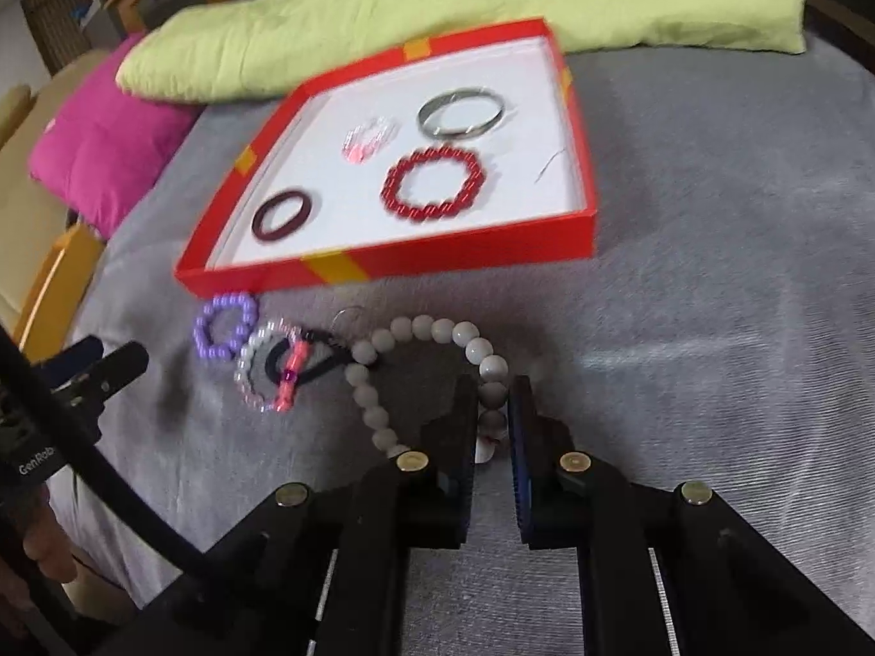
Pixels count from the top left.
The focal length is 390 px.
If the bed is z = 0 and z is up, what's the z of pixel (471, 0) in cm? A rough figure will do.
About 6 centimeters
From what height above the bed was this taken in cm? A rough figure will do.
About 14 centimeters
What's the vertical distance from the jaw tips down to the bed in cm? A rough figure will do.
About 2 centimeters
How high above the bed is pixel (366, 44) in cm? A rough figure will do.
About 5 centimeters
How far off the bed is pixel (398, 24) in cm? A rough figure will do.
About 5 centimeters
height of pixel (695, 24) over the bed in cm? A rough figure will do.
About 3 centimeters
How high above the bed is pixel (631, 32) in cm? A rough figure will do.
About 2 centimeters
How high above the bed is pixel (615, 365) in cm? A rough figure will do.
About 0 centimeters
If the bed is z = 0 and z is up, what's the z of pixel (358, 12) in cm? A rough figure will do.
About 8 centimeters
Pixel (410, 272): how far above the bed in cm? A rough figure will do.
About 0 centimeters
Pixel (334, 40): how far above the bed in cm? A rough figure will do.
About 6 centimeters
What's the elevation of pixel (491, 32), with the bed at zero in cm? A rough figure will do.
About 3 centimeters
